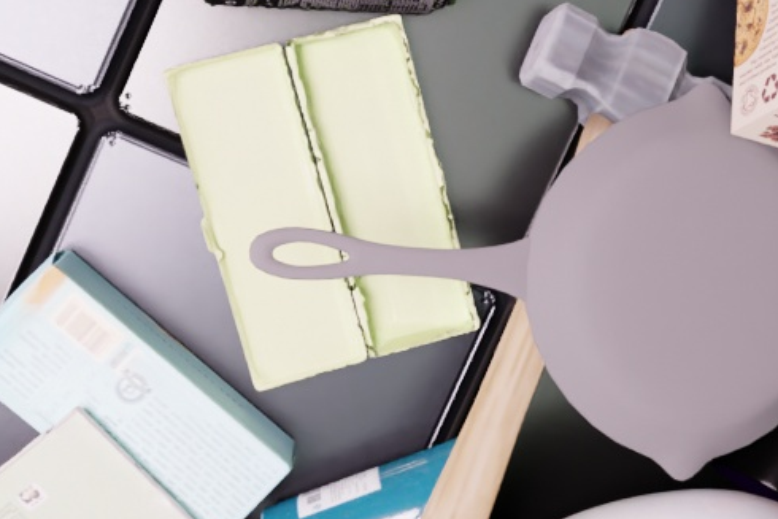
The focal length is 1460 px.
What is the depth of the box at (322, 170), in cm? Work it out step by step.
Endpoints: (277, 44), (358, 364)
True size: about 18.4 cm
Size in pixels = sqrt((358 - 277)^2 + (364 - 44)^2) = 330 px
Distance from the camera = focal length * true size / size in pixels = 1460 * 18.4 / 330 = 81.4 cm
